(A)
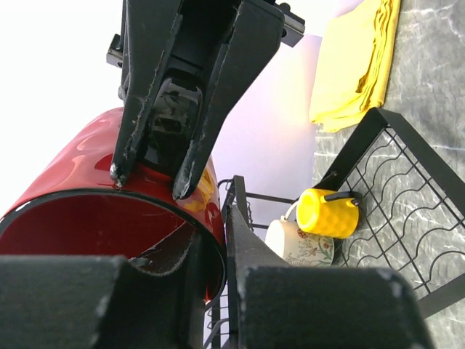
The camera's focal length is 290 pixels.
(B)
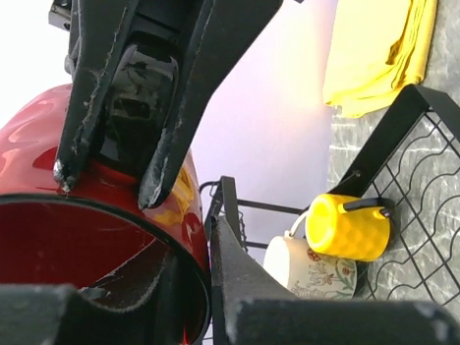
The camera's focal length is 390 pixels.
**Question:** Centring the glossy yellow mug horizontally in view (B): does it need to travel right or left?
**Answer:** Left

